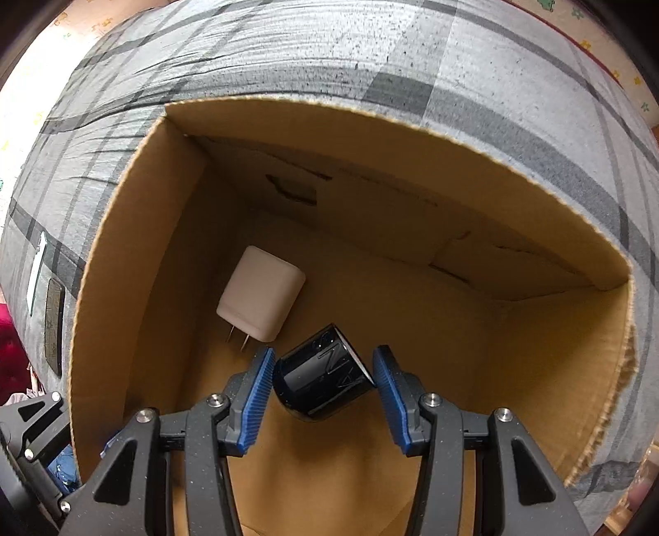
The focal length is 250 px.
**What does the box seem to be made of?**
It seems to be made of brown cardboard.

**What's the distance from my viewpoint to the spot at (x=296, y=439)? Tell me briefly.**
Roughly 6.3 in from the viewpoint.

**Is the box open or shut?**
Open at the top

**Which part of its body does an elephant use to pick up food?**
An elephant uses its trunk to pick up food.

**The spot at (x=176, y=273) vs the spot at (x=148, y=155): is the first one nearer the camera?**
No.

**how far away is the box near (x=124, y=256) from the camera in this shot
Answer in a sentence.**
I'd estimate 3.6 in.

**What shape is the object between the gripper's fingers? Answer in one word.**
Cylinder

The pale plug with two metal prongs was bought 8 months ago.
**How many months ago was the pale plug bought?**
The pale plug was bought 8 months ago.

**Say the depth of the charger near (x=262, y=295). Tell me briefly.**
About 5.9 in from the camera.

